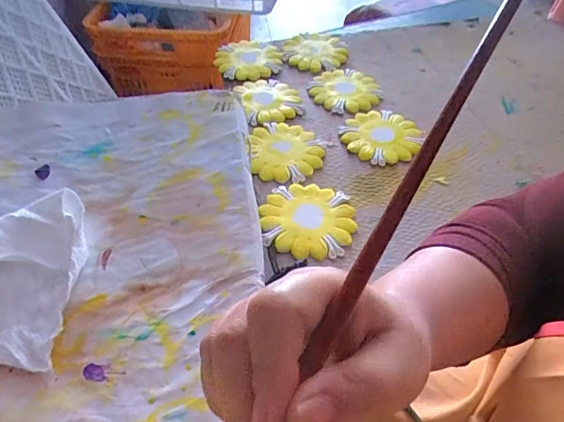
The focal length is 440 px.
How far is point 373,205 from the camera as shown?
0.594 m

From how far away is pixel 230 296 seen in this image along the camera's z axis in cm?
35.9

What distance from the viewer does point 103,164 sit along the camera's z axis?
0.463 metres

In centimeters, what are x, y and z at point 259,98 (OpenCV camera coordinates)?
(-3.8, -19.1, 73.7)

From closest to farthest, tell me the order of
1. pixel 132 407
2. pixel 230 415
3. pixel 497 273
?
1. pixel 230 415
2. pixel 497 273
3. pixel 132 407

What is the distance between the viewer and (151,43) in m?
1.025

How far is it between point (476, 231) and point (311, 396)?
0.204 meters

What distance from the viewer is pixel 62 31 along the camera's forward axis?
0.849 meters

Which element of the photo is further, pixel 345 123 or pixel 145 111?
pixel 345 123

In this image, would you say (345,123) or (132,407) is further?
(345,123)

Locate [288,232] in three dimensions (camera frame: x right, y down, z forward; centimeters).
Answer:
(0.8, 2.8, 55.1)

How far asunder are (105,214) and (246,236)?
14.1cm

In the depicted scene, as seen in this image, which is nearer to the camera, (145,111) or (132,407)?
(132,407)

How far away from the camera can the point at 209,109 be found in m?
0.512

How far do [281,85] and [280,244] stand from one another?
1.128 ft

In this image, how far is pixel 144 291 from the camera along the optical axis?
36.7 centimetres

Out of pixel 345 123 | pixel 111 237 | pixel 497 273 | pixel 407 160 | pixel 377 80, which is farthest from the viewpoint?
pixel 377 80

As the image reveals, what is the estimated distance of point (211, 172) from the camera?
0.447m

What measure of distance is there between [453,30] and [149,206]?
0.693m

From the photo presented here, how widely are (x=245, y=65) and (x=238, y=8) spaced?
0.332 m

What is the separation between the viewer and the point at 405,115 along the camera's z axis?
723 millimetres

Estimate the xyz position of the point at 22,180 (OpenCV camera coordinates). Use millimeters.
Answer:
(-265, -31, 446)

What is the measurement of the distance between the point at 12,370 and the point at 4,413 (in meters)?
0.031
